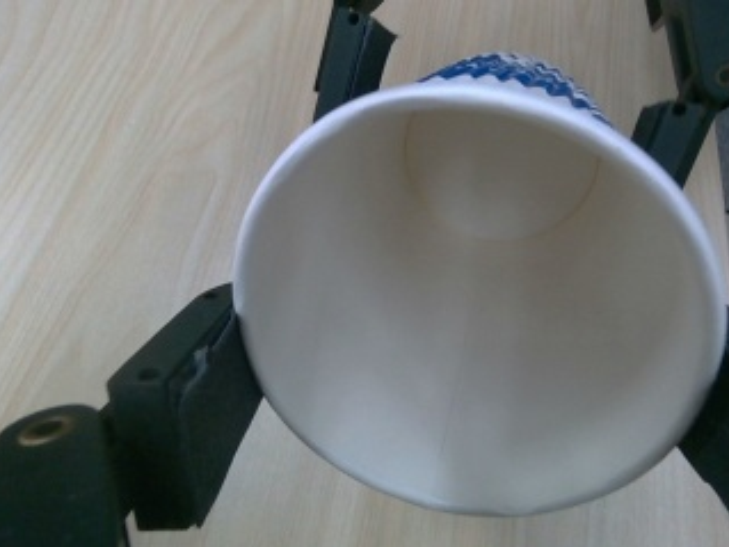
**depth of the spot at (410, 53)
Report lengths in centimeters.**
Approximately 25.9 cm

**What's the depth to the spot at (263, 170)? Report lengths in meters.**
Approximately 0.229 m

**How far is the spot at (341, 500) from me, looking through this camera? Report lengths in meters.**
Approximately 0.173 m

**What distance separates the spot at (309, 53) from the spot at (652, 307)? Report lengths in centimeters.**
Approximately 22.8 cm

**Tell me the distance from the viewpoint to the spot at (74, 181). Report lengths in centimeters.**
Approximately 22.8 cm

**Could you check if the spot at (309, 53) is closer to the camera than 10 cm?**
Nope

